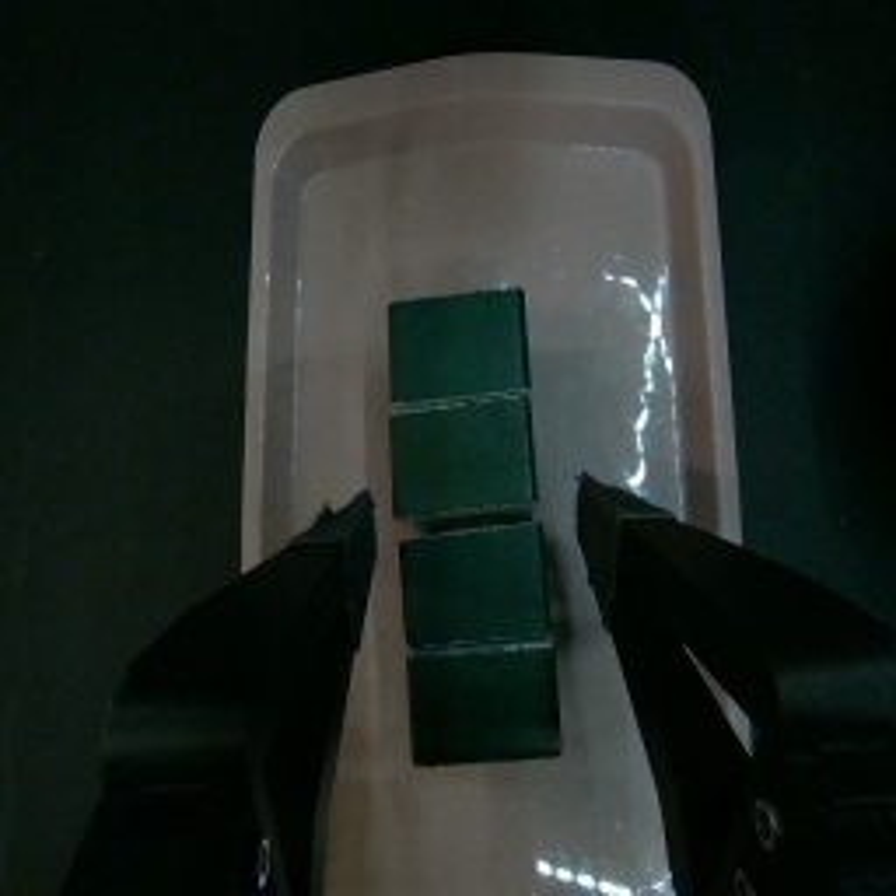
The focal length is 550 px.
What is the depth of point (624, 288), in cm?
19.9
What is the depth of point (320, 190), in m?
0.209
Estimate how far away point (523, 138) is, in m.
0.205
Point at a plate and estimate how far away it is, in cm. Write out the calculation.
Location: (586, 187)
Edge pixels: (246, 475), (733, 475)
Apparent size = 733 - 246 = 487 px
Actual size ≈ 16.4 cm
Distance from the camera = focal length · actual size / apparent size = 550 · 16.4 / 487 = 18.5 cm
